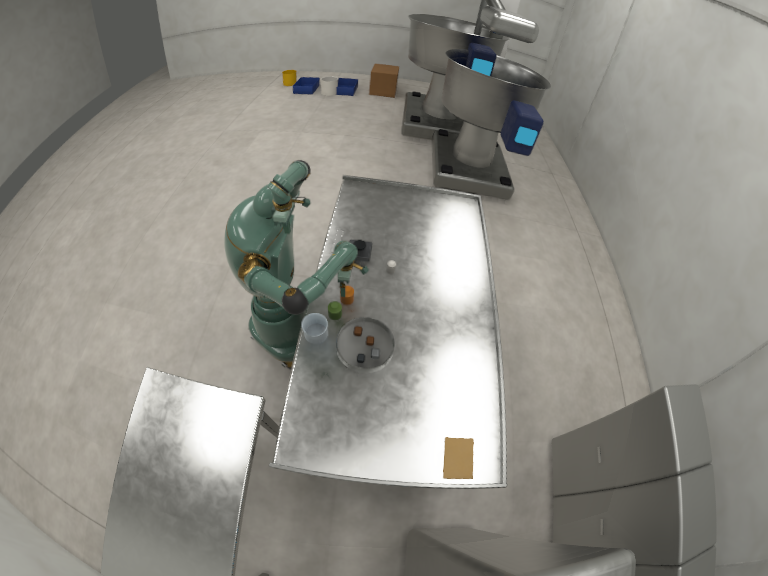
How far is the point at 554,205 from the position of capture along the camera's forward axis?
3.704m

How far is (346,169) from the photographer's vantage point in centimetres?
362.4

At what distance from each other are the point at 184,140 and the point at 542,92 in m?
4.666

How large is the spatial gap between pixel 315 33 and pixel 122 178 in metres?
4.401

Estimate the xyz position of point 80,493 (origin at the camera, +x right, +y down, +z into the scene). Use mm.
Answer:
(-2274, 1539, 1367)

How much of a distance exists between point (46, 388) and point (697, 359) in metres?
5.617

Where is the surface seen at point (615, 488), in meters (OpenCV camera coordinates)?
(1.282, 1.111, 1.274)

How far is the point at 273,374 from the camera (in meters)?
2.195

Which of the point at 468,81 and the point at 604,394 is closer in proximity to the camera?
the point at 604,394

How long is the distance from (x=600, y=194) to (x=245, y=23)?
6.988m

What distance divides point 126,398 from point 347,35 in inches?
259.21

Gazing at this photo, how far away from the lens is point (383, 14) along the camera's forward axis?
4.612m

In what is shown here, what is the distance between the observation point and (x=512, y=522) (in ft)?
5.623

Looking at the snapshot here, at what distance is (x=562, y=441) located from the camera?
1.914 metres

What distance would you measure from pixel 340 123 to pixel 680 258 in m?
4.470

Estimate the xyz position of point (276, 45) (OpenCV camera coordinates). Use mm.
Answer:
(-2161, -4875, 5153)

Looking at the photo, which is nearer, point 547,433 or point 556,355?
point 547,433

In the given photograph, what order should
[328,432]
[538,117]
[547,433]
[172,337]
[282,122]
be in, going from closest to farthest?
[328,432]
[547,433]
[172,337]
[538,117]
[282,122]

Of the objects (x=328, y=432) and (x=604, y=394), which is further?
(x=604, y=394)

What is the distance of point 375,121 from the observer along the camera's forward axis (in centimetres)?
440.9

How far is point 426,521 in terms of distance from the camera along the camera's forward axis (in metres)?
1.715

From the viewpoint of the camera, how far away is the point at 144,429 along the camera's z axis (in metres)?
1.122

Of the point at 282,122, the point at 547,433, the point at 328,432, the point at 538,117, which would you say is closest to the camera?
the point at 328,432
